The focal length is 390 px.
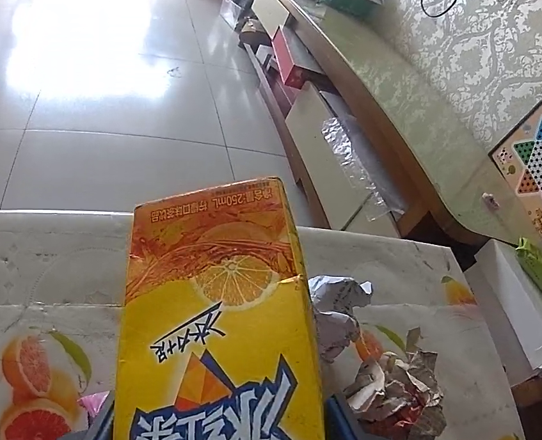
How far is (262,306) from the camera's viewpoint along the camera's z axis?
0.103 m

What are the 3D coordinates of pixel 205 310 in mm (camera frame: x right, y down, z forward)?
(-18, 25, 105)

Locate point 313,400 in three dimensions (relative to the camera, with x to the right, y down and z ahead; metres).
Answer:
(0.011, 0.041, 0.084)

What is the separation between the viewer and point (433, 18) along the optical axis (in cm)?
119.7

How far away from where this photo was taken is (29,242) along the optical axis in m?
0.234

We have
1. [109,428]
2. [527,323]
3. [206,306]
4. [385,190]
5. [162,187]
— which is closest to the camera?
[109,428]

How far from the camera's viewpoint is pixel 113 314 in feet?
0.740

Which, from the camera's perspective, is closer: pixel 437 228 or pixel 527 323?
pixel 527 323

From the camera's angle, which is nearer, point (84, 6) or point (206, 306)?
point (206, 306)

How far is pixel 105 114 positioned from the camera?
1.085m

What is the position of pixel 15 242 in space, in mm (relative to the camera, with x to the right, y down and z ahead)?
(-173, 8, 229)

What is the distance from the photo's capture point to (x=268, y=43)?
1.529 metres

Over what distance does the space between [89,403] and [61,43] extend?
5.239 ft

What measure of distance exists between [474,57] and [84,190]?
1175 millimetres

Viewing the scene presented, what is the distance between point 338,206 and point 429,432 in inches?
29.85

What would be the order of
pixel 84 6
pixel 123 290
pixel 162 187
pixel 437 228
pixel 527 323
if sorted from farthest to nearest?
1. pixel 84 6
2. pixel 162 187
3. pixel 437 228
4. pixel 527 323
5. pixel 123 290

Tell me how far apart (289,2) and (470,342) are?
1315 mm

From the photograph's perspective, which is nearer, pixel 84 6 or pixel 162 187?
pixel 162 187

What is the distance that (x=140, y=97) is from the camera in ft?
3.978

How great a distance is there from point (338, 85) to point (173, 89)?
0.604 meters

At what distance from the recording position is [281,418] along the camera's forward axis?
8.1 centimetres

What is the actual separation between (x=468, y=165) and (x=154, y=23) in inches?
62.89

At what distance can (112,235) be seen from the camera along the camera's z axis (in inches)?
10.47
